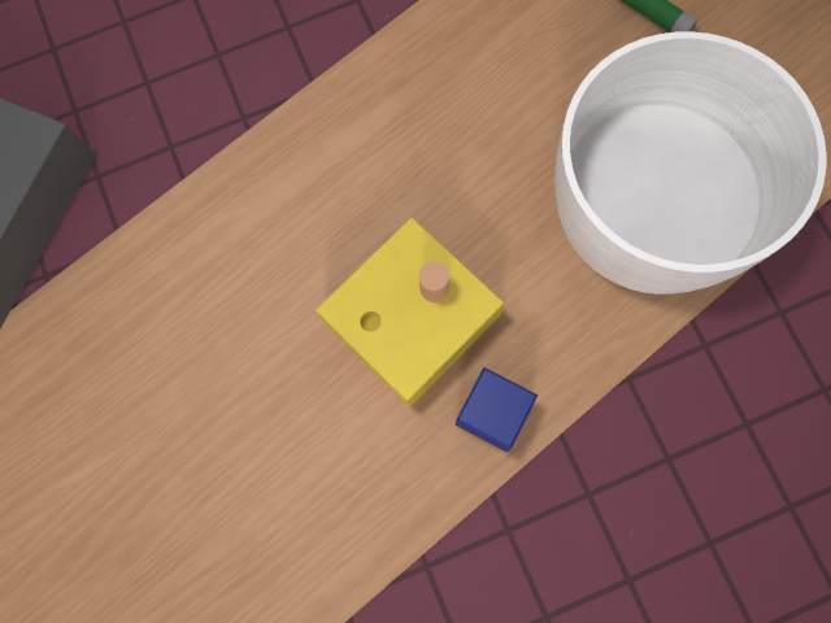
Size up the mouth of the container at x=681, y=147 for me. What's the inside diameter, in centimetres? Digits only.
11.4

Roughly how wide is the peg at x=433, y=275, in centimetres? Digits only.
1.4

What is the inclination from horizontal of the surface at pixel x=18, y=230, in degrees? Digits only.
90

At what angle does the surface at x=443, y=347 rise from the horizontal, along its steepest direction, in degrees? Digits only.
0

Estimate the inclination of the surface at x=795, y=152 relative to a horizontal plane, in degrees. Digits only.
88

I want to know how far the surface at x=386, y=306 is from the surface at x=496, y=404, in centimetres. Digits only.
7.2

